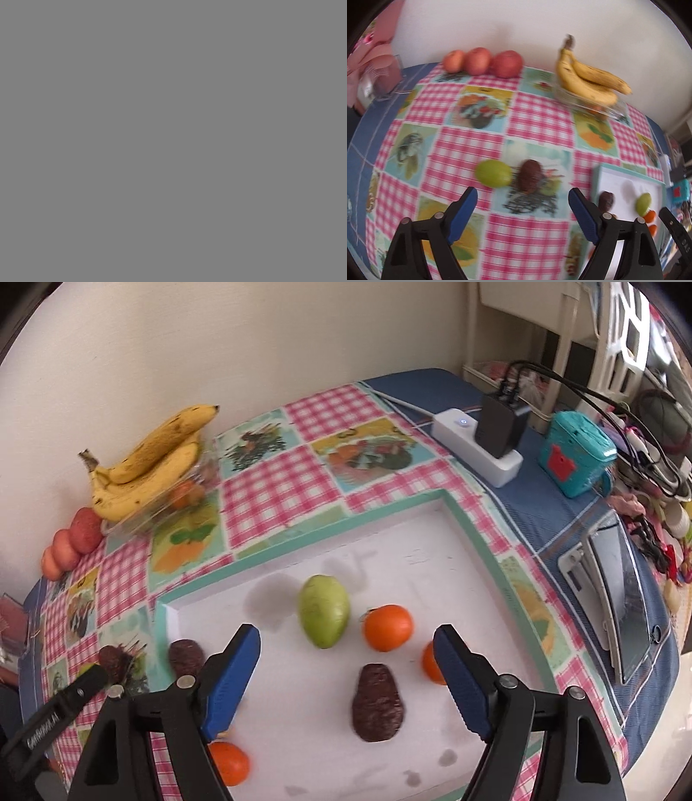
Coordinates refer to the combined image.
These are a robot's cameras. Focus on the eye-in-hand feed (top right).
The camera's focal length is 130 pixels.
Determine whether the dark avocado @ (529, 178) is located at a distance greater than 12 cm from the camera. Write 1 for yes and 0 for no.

1

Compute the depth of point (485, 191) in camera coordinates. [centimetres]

18.2 cm

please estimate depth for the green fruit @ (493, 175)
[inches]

6.4 in

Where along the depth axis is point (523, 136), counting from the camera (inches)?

8.7 in

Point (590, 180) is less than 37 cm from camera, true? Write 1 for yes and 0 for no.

1

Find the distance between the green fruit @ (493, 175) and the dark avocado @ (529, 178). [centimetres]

4.8 cm

